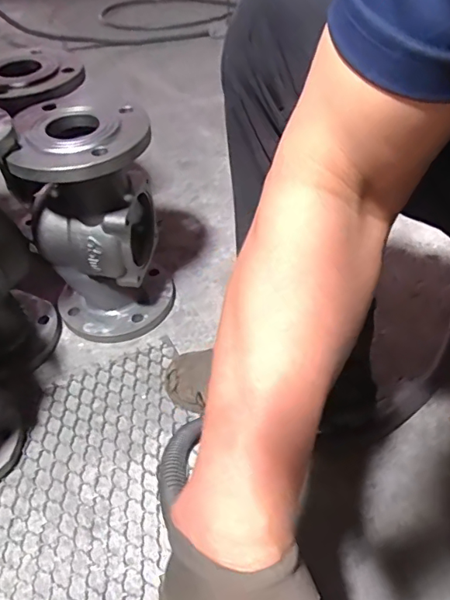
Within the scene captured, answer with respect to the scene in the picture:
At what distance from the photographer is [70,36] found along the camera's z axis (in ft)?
5.220

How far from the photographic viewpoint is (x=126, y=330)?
72.8 centimetres

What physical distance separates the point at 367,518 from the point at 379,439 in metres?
0.102

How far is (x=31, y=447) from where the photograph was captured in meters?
0.604

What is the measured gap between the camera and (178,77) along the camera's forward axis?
1437 mm

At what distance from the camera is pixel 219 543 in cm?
24.2

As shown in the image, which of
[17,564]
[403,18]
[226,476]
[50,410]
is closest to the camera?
[403,18]

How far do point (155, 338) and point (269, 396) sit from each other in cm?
49.5

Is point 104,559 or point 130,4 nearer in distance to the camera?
point 104,559

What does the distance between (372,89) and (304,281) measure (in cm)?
9.6

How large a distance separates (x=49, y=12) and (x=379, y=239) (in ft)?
6.370

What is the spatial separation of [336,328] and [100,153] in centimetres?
36.8

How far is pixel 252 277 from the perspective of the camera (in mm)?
273

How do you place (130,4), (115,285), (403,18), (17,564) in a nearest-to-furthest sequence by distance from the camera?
(403,18), (17,564), (115,285), (130,4)

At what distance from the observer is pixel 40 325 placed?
0.721 meters

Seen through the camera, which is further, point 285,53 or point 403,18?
point 285,53

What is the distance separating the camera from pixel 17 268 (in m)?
0.627

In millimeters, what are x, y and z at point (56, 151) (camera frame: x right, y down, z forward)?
(-188, -165, 544)

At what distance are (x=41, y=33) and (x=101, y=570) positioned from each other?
65.94 inches

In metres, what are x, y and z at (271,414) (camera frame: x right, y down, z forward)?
(0.024, 0.059, 0.253)

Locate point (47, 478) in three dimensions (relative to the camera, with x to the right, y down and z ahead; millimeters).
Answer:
(-213, 214, 581)

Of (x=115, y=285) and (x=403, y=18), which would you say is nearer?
(x=403, y=18)

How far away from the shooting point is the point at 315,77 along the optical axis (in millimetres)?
262
